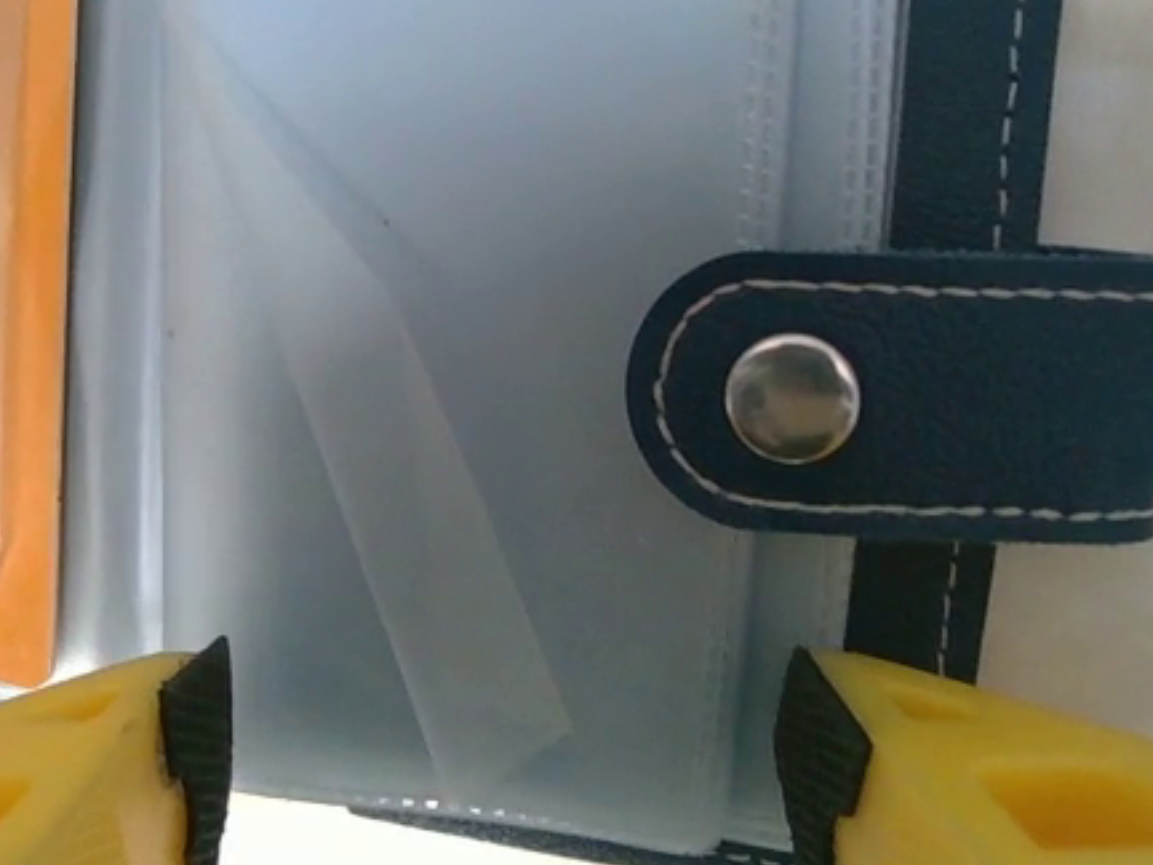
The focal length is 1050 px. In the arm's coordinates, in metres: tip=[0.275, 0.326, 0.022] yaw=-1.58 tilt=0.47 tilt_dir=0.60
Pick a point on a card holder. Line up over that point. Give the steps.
Card holder: at (978, 57)
Going straight down, the gripper lands at: (512, 691)
Gap right in the picture: about 0.038 m
Gap up in the picture: about 0.056 m
Picture right, in the arm's axes = (cos(yaw), sin(yaw)) = (cos(-1.58), sin(-1.58)) = (-0.009, -1.000)
Picture up, in the arm's axes = (-sin(yaw), cos(yaw)) = (1.000, -0.009)
Move = gap right * picture right + gap up * picture up = 0.038 * (-0.009, -1.000) + 0.056 * (1.000, -0.009) = (0.056, -0.039) m
Goal = tip + move = (0.275, 0.326) + (0.056, -0.039) = (0.331, 0.287) m
Length of the move = sqrt(0.056^2 + (-0.039)^2) = 0.068 m
Already lined up (within 0.02 m)? 0.068 >= 0.02, so no
